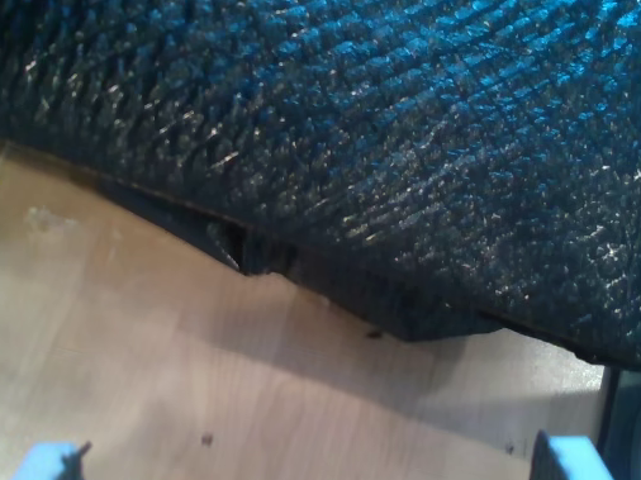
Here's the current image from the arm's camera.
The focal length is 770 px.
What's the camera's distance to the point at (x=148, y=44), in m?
Looks like 0.240m.

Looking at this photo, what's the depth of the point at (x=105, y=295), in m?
It's about 0.312m away.

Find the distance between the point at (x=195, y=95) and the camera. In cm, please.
Close to 24.0cm.

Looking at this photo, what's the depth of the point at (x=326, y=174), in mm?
Roughly 245mm from the viewpoint.

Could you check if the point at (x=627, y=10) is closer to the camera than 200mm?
nope

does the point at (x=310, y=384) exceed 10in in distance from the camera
yep

